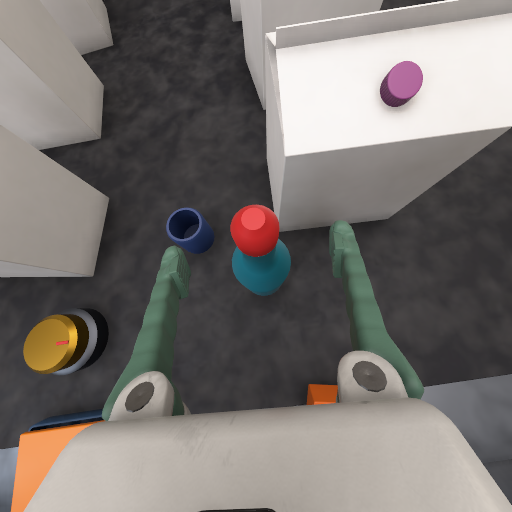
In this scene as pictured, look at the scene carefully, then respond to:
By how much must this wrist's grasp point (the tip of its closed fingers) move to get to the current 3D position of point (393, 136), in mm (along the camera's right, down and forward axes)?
(133, -110, 16)

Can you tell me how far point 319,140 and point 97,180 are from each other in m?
0.509

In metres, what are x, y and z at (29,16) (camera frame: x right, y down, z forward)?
(-0.410, -0.433, 0.359)

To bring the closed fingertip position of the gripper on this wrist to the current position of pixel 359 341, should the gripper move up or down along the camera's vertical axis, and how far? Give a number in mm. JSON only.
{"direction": "down", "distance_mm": 39}

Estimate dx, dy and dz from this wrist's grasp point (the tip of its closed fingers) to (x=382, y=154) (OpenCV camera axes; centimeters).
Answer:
(13.3, -10.1, 3.2)

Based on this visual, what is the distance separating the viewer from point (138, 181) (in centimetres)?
45.3

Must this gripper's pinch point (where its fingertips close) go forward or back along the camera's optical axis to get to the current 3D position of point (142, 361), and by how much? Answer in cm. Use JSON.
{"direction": "back", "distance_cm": 9.3}

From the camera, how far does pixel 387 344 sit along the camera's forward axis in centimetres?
7.2

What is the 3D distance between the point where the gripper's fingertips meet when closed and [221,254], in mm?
231

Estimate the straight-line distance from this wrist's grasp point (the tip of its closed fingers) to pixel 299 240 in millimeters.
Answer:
235

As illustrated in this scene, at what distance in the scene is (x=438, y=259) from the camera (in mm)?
367

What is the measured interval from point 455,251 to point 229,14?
2.776 feet

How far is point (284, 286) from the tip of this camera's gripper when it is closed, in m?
0.214

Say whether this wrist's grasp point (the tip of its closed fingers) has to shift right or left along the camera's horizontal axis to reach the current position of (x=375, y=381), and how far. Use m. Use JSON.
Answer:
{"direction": "right", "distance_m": 0.036}

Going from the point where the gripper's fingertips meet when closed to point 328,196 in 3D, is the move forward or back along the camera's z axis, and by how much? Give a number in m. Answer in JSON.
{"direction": "forward", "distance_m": 0.104}

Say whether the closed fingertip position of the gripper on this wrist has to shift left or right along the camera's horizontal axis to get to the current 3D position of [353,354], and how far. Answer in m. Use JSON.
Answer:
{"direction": "right", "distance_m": 0.033}

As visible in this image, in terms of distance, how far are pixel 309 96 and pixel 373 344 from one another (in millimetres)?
218

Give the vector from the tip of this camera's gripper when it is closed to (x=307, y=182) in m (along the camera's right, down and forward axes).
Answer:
(0.063, -0.084, 0.067)

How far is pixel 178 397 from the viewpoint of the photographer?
79 mm

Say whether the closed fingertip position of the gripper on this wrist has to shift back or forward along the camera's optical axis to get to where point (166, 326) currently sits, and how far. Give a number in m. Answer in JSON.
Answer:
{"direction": "back", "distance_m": 0.068}
